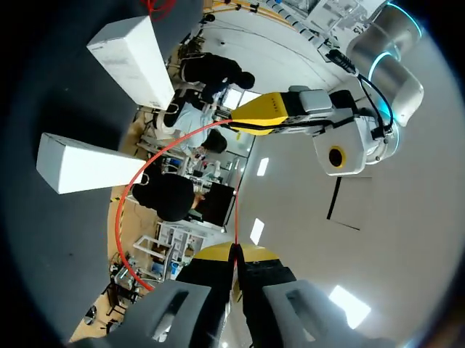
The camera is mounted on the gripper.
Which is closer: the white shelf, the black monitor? the black monitor
